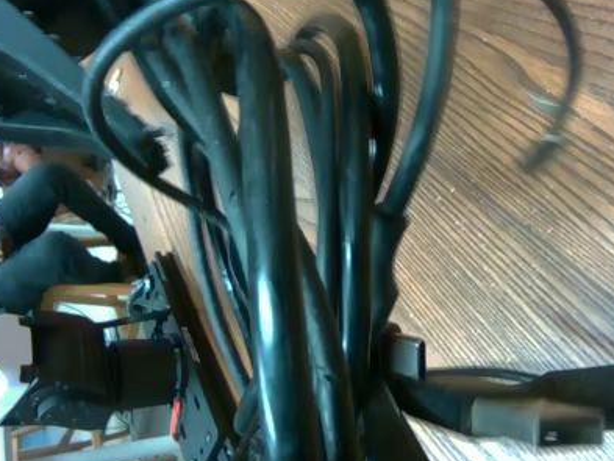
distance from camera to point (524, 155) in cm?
about 25.4 cm
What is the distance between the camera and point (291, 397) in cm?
about 6.3 cm
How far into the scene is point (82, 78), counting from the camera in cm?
about 11.8 cm
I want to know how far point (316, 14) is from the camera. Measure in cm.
about 41.9 cm
